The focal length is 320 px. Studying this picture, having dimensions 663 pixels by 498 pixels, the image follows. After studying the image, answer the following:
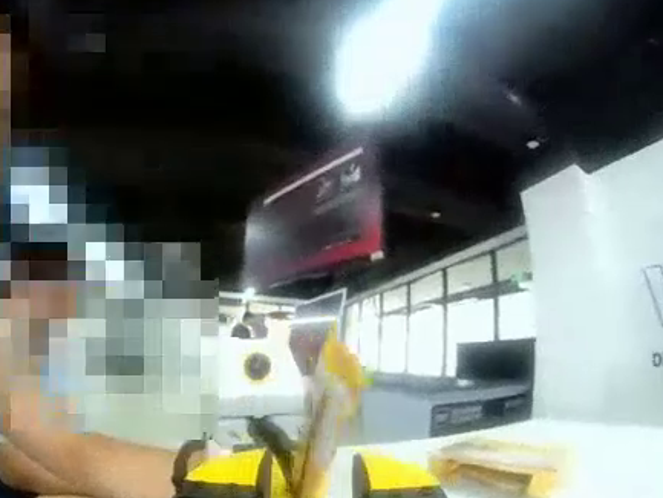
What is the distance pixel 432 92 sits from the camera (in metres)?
2.06

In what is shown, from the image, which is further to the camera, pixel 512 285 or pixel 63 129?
pixel 512 285

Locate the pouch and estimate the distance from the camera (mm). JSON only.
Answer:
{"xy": [329, 414], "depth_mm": 100}

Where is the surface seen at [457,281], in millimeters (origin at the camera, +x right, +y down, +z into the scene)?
(1761, 408, 4255)

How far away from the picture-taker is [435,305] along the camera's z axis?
4.50m

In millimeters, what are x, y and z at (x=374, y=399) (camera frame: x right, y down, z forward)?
(378, 1260, 2497)

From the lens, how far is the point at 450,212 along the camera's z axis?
3.33 m

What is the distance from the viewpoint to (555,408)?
1.97 metres

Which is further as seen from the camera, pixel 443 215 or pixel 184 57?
pixel 443 215

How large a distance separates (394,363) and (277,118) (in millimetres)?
4134

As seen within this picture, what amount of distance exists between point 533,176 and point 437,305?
7.972 feet

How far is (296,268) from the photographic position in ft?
2.84

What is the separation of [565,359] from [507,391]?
0.59 metres

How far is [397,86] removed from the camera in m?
2.04

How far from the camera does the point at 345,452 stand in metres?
0.59

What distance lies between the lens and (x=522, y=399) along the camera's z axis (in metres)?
2.27

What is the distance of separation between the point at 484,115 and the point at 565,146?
0.97 meters

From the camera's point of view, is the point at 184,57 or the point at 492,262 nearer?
the point at 184,57
